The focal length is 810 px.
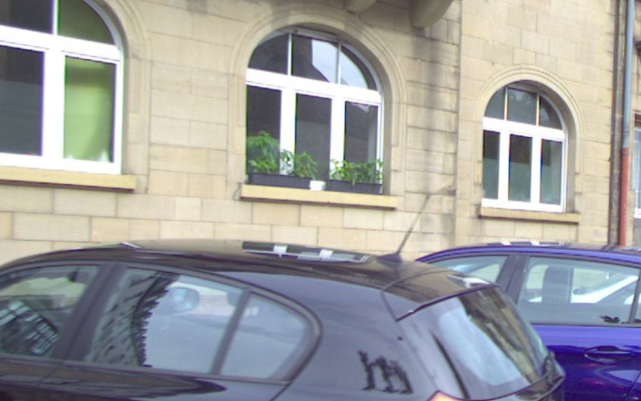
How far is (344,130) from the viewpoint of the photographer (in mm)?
12389

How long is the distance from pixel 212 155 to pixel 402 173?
8.52 ft

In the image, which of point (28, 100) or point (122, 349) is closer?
point (122, 349)

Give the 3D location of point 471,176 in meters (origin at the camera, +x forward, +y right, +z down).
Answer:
(11.41, 2.16, -0.33)

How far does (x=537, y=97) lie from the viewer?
40.9ft

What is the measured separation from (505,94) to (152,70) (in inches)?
224

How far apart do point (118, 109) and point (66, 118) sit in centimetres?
52

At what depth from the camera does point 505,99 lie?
1510 cm

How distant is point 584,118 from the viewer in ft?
41.5

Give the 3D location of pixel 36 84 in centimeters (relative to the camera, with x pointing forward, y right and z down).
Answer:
(839, -276, -108)

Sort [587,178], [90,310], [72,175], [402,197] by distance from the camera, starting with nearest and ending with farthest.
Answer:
[90,310] → [72,175] → [402,197] → [587,178]

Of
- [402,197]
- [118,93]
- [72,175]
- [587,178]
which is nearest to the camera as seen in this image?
[72,175]

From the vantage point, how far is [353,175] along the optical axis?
32.9ft

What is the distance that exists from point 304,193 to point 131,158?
201 centimetres

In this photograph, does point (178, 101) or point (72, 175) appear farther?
point (178, 101)

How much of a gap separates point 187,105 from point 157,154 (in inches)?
24.5

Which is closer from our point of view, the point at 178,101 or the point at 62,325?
the point at 62,325

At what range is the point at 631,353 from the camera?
13.9 ft

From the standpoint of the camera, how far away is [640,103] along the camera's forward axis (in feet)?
44.0

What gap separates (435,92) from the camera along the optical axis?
10.6m

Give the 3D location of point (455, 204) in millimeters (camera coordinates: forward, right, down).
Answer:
(10747, 1830, 50)

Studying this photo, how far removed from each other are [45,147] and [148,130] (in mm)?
982

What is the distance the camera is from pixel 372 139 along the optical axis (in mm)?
10776
